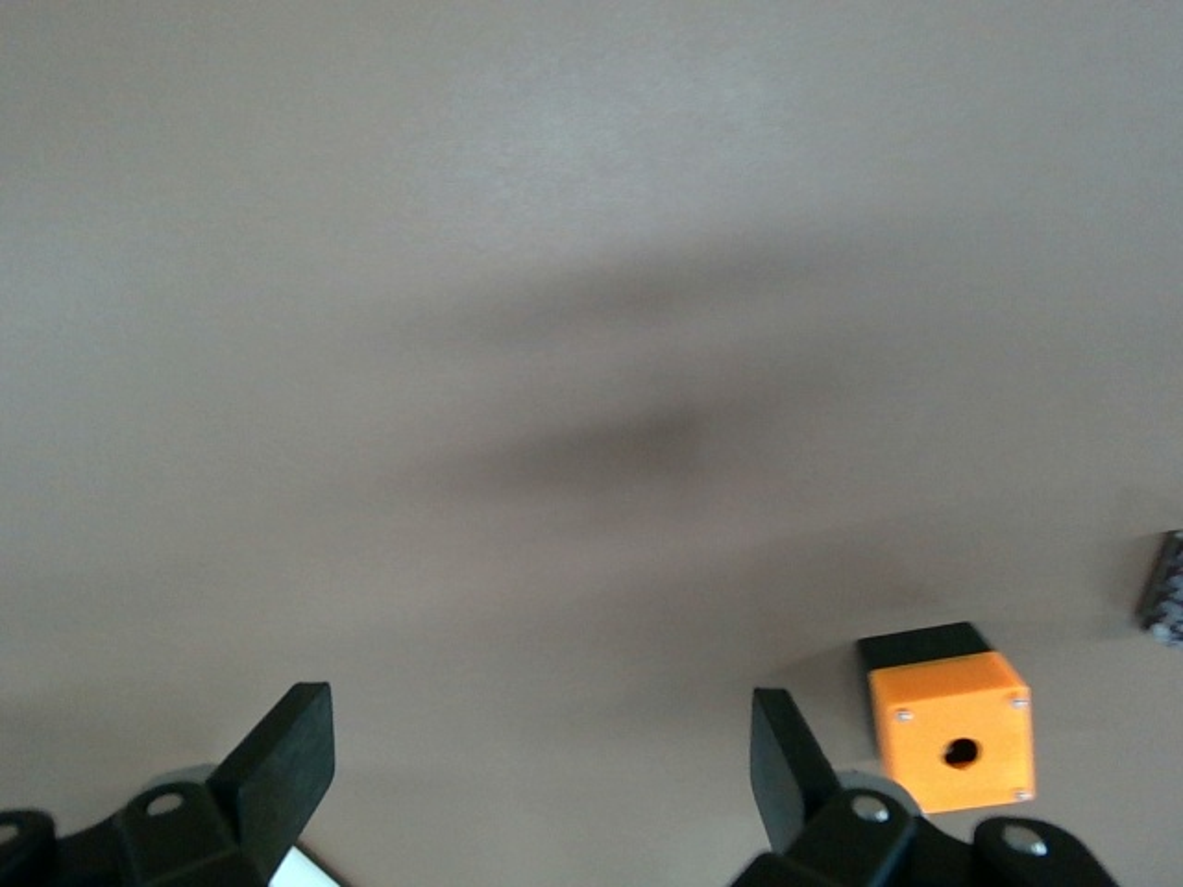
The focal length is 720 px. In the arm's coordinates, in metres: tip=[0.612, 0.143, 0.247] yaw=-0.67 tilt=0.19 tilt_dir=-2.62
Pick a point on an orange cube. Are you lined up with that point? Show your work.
Orange cube: at (947, 727)
Spot straight below the gripper: (602, 425)
Gap right in the picture ≈ 0.188 m
Gap up in the picture ≈ -0.153 m
Picture right, in the arm's axes = (cos(yaw), sin(yaw)) = (cos(-0.67), sin(-0.67)) = (0.784, -0.621)
Picture up, in the arm's axes = (-sin(yaw), cos(yaw)) = (0.621, 0.784)
Move = gap right · picture right + gap up · picture up = 0.188 · (0.784, -0.621) + (-0.153) · (0.621, 0.784) = (0.052, -0.237) m
Goal = tip + move = (0.612, 0.143) + (0.052, -0.237) = (0.664, -0.094) m
Distance to move = √(0.052² + (-0.237)²) = 0.243 m
Lined up (within 0.02 m)? 0.243 ≥ 0.02, so no
